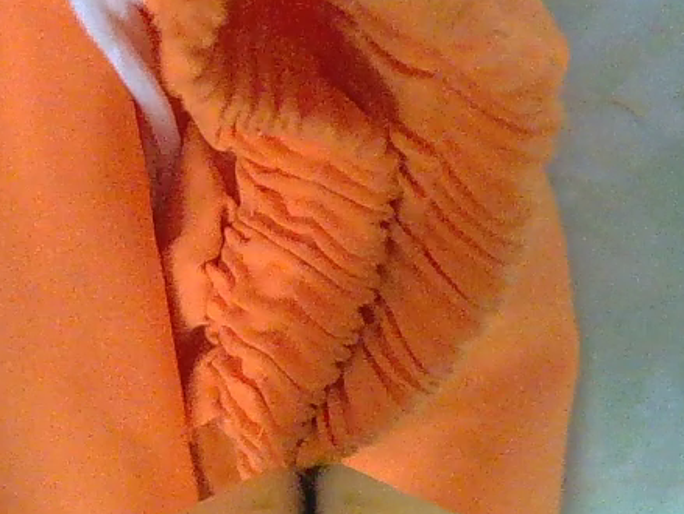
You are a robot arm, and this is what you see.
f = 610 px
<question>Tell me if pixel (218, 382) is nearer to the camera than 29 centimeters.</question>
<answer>yes</answer>
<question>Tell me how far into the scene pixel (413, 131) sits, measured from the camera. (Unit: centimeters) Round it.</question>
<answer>It's about 12 centimeters away.</answer>
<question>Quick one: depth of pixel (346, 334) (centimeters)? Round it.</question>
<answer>Estimated at 13 centimeters.</answer>
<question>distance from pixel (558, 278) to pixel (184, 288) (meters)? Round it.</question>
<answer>About 0.08 meters, straight-line.</answer>
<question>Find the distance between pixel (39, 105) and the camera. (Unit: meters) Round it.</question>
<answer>Pixel (39, 105) sits about 0.14 meters away.</answer>
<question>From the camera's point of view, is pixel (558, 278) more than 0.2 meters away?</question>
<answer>no</answer>
